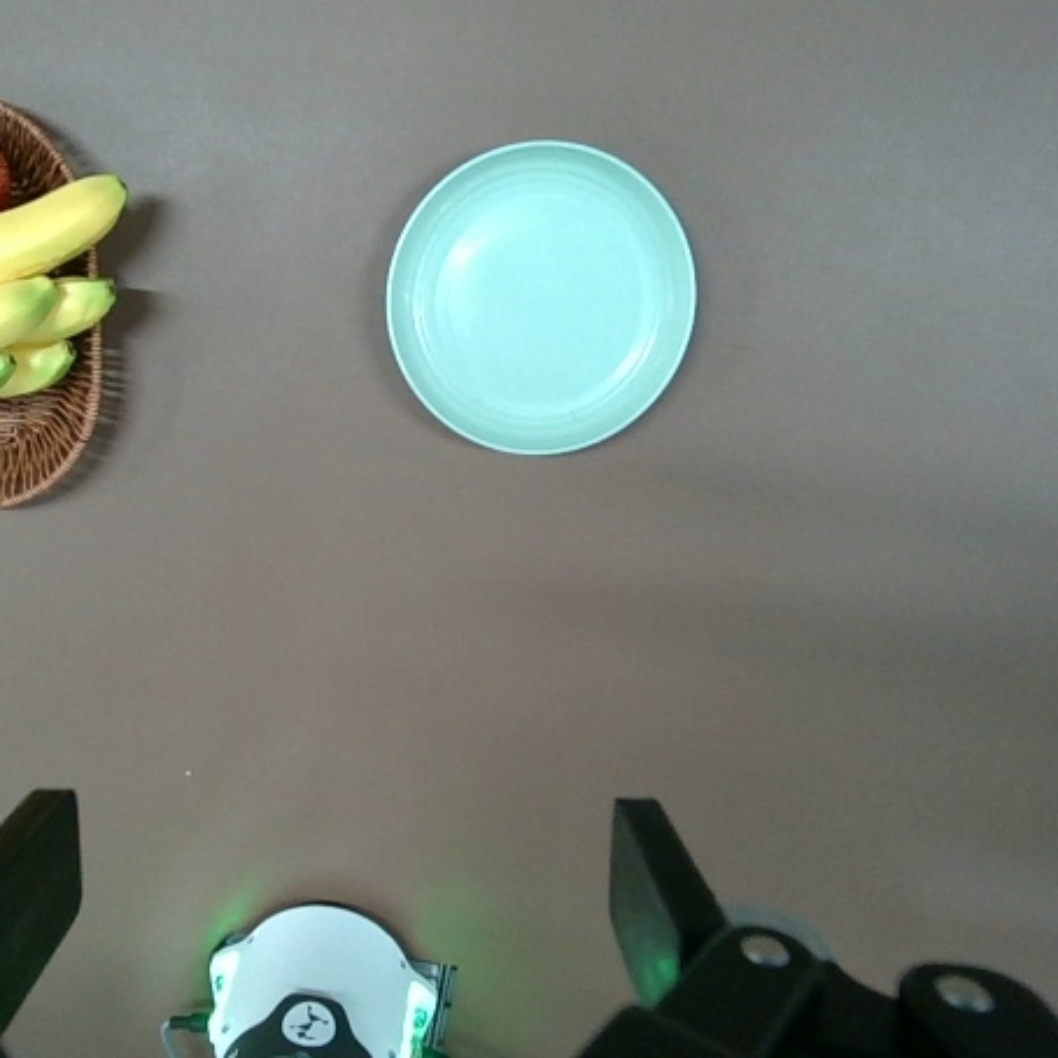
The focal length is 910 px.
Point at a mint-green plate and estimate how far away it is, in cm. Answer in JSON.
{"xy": [544, 278], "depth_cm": 59.9}
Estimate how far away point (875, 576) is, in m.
0.64
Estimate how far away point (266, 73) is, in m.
0.58
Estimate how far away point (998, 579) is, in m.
0.63
